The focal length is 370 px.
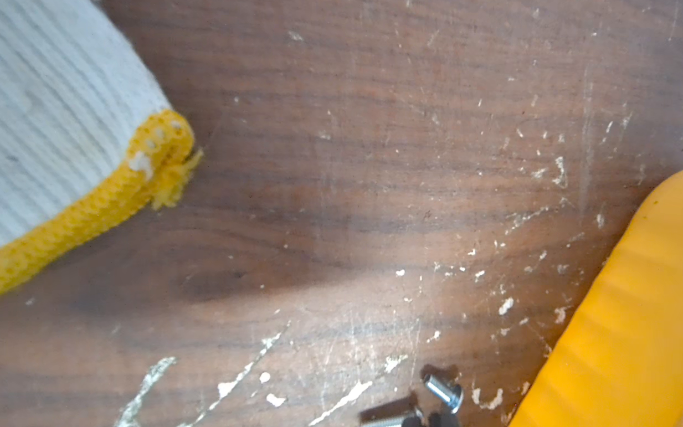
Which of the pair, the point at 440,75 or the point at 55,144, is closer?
the point at 55,144

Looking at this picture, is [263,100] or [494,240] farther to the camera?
[494,240]

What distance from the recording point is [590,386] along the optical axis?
4.83 inches

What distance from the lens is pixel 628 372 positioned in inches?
4.35

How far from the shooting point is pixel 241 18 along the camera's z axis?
4.26 inches

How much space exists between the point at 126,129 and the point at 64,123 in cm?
1.2

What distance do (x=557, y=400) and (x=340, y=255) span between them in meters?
0.10

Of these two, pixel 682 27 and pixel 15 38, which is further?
pixel 682 27

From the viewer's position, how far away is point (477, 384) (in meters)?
0.15

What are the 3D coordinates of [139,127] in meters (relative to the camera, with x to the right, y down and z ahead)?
(-0.043, -0.018, 0.096)

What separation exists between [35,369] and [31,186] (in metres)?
0.05

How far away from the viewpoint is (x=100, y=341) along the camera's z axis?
0.391ft

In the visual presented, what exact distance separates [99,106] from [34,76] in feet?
0.04

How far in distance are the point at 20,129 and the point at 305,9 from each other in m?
0.07

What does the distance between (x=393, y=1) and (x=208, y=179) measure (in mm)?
73

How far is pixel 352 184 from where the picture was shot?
12.2cm

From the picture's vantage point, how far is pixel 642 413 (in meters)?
0.10

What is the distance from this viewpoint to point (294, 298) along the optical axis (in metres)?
0.13

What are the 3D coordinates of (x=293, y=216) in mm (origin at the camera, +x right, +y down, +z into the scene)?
(-13, 1, 121)

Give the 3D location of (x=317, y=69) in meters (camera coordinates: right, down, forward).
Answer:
(-0.005, -0.039, 0.114)

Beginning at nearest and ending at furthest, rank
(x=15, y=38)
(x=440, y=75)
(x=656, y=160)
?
(x=15, y=38) → (x=440, y=75) → (x=656, y=160)

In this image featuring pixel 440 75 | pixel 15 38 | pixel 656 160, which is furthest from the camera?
pixel 656 160

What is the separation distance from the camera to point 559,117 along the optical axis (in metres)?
0.13
